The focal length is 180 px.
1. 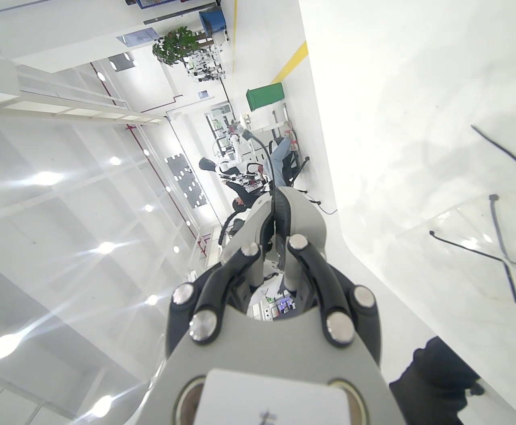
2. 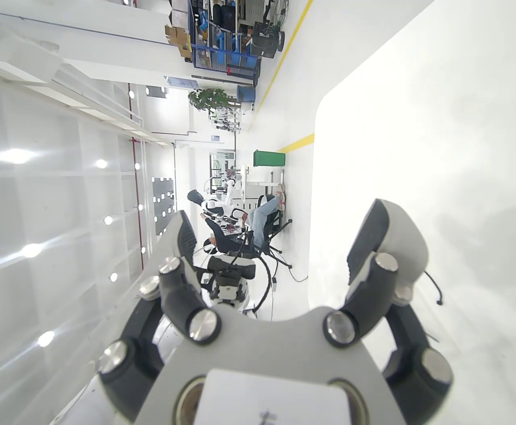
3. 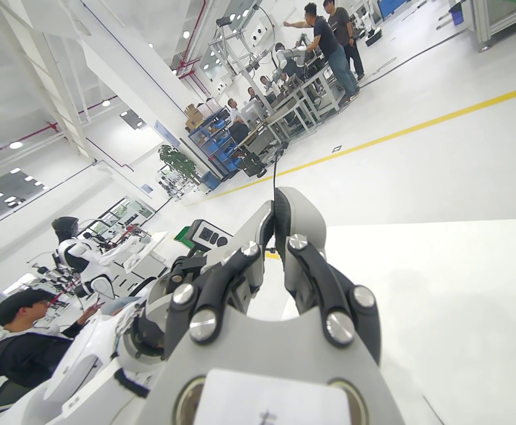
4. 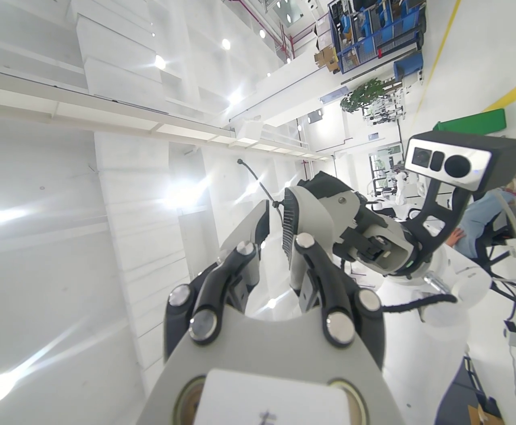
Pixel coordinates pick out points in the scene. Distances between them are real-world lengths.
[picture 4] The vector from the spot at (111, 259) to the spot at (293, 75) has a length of 641 cm.
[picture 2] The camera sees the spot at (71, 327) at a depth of 372 cm.
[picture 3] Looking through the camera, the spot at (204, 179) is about 511 cm away.
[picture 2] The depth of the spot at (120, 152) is 545 cm.
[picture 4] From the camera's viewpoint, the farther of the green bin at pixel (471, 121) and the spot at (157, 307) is the spot at (157, 307).
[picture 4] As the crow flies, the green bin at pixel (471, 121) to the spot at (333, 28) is 364 cm.
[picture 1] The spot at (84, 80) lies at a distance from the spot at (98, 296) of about 538 cm.
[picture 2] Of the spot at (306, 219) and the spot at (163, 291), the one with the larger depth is the spot at (306, 219).
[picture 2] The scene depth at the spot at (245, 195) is 288 cm.
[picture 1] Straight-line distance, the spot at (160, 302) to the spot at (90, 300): 152 cm.
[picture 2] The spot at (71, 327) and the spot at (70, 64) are 569 cm apart.
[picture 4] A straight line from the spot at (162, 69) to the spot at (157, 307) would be 586 cm long.
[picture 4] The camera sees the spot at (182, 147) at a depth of 513 cm.
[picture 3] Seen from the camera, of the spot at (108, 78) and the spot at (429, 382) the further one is the spot at (108, 78).
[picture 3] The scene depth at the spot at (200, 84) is 636 cm.
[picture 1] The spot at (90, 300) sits 344 cm from the camera.
